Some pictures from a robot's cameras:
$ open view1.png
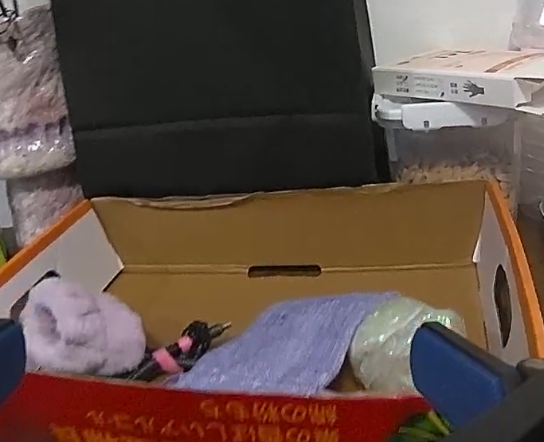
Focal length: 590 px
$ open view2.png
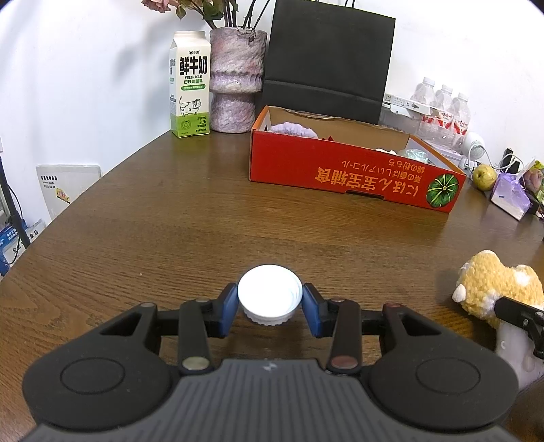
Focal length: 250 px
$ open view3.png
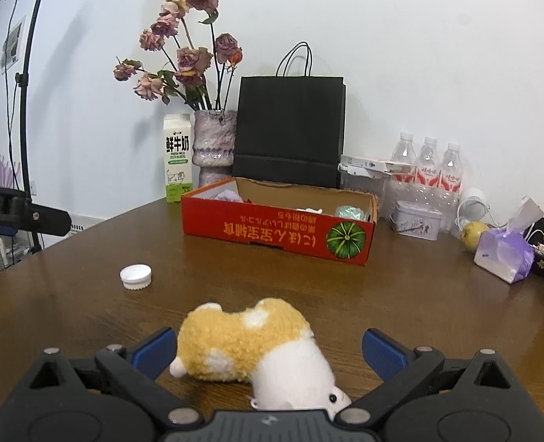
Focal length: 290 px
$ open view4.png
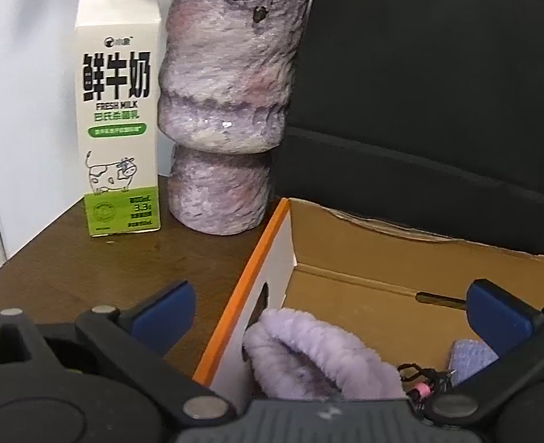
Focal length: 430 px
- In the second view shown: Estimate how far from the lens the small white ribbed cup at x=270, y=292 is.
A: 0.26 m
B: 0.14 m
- B
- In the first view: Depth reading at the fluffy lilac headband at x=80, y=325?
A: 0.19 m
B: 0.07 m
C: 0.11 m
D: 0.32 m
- D
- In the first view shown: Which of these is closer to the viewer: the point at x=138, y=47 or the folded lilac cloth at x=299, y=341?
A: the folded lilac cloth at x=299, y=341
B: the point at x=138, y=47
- A
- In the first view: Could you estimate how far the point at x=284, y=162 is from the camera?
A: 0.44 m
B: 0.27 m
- A
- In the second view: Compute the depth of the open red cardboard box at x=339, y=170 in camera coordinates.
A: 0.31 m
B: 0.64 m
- A
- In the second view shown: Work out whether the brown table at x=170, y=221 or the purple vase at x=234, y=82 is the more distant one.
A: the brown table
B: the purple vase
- B
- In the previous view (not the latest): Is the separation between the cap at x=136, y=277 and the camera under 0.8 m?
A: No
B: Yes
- B
